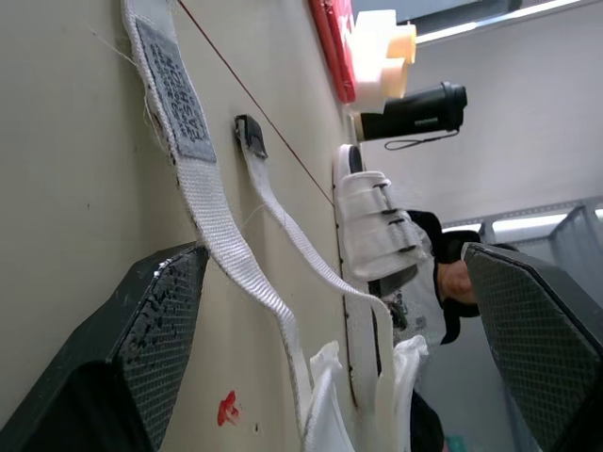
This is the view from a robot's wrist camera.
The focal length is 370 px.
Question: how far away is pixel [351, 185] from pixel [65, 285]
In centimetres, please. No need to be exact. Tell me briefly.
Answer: Pixel [65, 285] and pixel [351, 185] are 33 centimetres apart.

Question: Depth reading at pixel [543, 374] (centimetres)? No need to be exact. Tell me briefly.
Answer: The depth of pixel [543, 374] is 7 centimetres.

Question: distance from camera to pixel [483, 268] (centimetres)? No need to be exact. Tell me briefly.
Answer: The camera is separated from pixel [483, 268] by 9 centimetres.

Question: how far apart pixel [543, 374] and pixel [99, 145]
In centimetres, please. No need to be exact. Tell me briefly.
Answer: The distance from pixel [543, 374] to pixel [99, 145] is 11 centimetres.

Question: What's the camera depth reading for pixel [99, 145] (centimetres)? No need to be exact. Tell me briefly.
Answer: Looking through the camera, pixel [99, 145] is about 9 centimetres away.

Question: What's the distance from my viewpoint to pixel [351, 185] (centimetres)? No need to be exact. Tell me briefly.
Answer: The distance between the lens and pixel [351, 185] is 39 centimetres.

